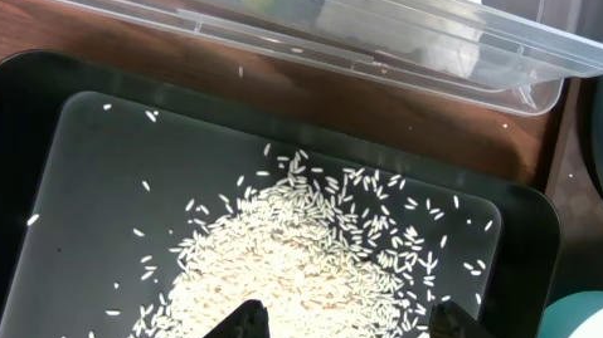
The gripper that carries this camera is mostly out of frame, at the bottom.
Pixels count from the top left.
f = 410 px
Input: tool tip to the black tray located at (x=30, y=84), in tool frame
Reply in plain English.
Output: Relative to the gripper's fingertips, the black tray located at (x=30, y=84) is positioned 14.3 cm to the left, 3.0 cm up and 11.2 cm forward.
